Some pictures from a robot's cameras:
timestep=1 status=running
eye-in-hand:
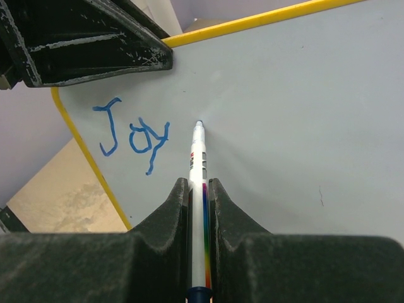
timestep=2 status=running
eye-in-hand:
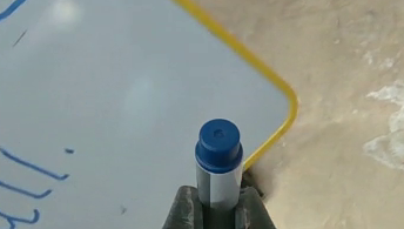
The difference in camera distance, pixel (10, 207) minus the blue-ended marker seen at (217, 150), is 21.4 centimetres.
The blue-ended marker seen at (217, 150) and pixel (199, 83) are 20.1 centimetres apart.
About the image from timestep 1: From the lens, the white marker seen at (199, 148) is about 16.7 centimetres away.
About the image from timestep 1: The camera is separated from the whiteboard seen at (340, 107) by 17.7 centimetres.
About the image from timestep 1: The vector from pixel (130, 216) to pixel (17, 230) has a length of 38.8 centimetres.
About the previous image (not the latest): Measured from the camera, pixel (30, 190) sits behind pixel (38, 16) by 41.4 centimetres.
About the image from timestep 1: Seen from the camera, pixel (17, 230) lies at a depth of 51.5 centimetres.
